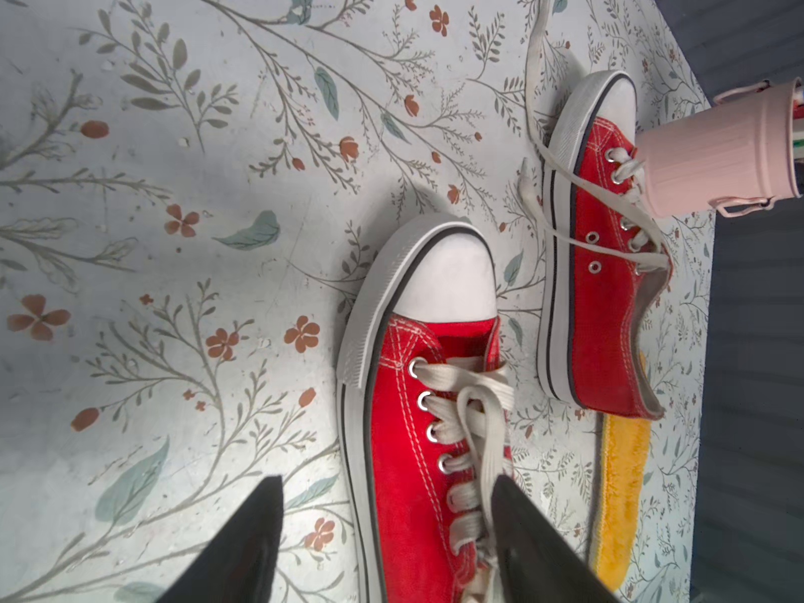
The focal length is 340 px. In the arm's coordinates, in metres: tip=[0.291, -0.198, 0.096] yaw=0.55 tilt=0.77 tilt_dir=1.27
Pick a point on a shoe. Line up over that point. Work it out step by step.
Shoe: at (422, 386)
Spot straight below the gripper: (283, 417)
Error right in the image: about 0.050 m
Error up in the image: about 0.015 m
Image right, in the arm's axes = (cos(yaw), sin(yaw)) = (cos(0.55), sin(0.55)) = (0.853, 0.523)
Image up, in the arm's axes = (-sin(yaw), cos(yaw)) = (-0.523, 0.853)
Move = error right * image right + error up * image up = 0.050 * (0.853, 0.523) + 0.015 * (-0.523, 0.853) = (0.035, 0.039) m
New position = tip + move = (0.291, -0.198) + (0.035, 0.039) = (0.326, -0.159) m
Distance to move = sqrt(0.035^2 + 0.039^2) = 0.052 m
Lined up already (within 0.02 m)? 0.052 >= 0.02, so no
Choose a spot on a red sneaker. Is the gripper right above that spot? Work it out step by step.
Red sneaker: at (607, 260)
Spot straight below the gripper: (283, 417)
Error right in the image: about 0.210 m
Error up in the image: about 0.079 m
Image right, in the arm's axes = (cos(yaw), sin(yaw)) = (cos(0.55), sin(0.55)) = (0.853, 0.523)
Image up, in the arm's axes = (-sin(yaw), cos(yaw)) = (-0.523, 0.853)
Move = error right * image right + error up * image up = 0.210 * (0.853, 0.523) + 0.079 * (-0.523, 0.853) = (0.138, 0.177) m
New position = tip + move = (0.291, -0.198) + (0.138, 0.177) = (0.429, -0.021) m
Distance to move = sqrt(0.138^2 + 0.177^2) = 0.224 m
Lined up (within 0.02 m)? 0.224 >= 0.02, so no
